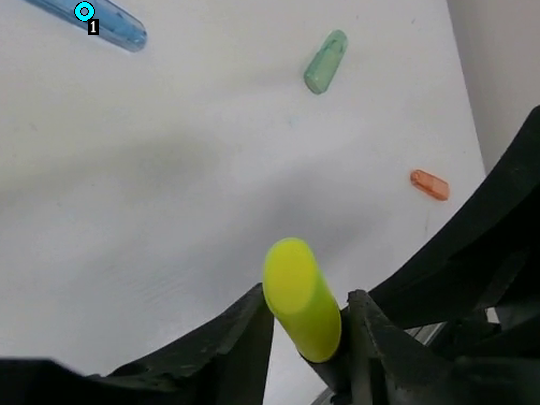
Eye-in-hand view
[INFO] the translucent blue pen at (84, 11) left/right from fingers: left by 14.8 centimetres
